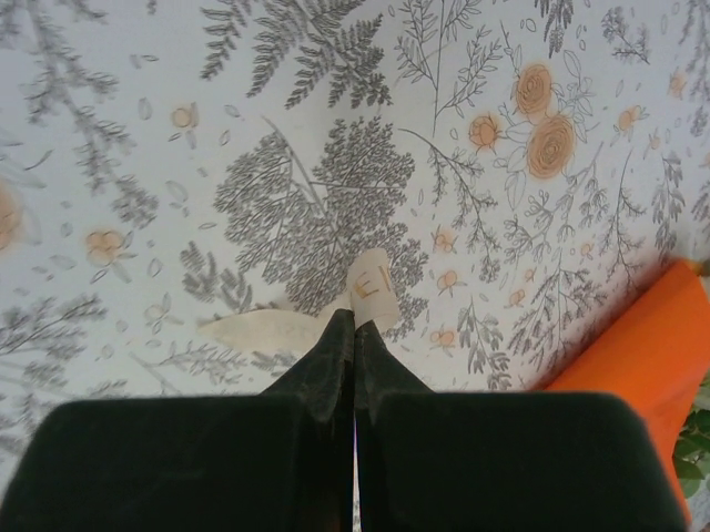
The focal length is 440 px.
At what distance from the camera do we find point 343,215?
235mm

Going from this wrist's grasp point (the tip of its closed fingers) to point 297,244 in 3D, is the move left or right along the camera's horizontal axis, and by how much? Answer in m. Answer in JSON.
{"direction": "left", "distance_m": 0.029}

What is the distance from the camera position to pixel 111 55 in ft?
0.549

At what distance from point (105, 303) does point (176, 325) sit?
0.035 meters

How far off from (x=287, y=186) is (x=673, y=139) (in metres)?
0.296

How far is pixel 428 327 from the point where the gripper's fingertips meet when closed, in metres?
0.155

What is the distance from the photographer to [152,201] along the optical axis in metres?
0.194

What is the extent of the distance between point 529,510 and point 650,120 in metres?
0.358

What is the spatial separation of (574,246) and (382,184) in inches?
6.88

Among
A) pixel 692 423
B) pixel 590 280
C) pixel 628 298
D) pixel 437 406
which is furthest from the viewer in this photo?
pixel 692 423

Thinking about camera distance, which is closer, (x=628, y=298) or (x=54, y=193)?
(x=54, y=193)

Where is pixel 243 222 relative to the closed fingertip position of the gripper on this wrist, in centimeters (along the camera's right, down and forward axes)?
(-5.4, -4.1, 6.5)

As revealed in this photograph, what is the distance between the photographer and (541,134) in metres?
0.268

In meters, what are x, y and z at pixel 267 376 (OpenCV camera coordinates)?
(-0.049, 0.065, 0.257)

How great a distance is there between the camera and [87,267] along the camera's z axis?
19.4 cm

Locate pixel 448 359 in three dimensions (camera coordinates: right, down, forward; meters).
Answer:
(0.071, 0.067, 0.315)

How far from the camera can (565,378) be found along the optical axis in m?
0.358

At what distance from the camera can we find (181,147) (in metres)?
0.190

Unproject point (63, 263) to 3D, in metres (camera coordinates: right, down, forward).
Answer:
(-0.126, -0.002, 0.189)

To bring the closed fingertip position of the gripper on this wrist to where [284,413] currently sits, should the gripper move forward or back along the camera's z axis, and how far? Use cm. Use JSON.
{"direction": "back", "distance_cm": 11.2}

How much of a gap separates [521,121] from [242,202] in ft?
0.560

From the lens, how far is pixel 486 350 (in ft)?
1.077

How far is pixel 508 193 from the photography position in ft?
0.906

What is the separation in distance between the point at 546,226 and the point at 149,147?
0.252 metres

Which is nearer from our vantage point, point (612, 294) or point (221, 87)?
point (221, 87)

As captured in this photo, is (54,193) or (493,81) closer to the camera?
(54,193)

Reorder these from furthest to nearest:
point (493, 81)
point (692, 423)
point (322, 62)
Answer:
point (692, 423)
point (493, 81)
point (322, 62)
